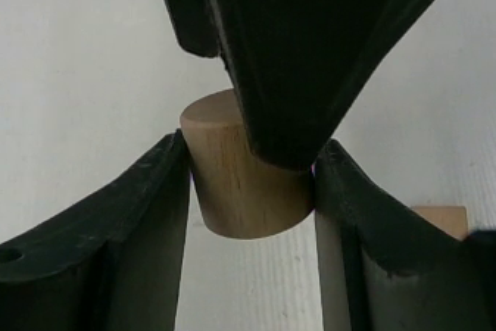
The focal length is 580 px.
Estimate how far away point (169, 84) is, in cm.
38.9
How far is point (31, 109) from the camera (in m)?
0.41
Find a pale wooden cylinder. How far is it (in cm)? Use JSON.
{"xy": [250, 199], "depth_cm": 15.0}
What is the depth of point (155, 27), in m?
0.41
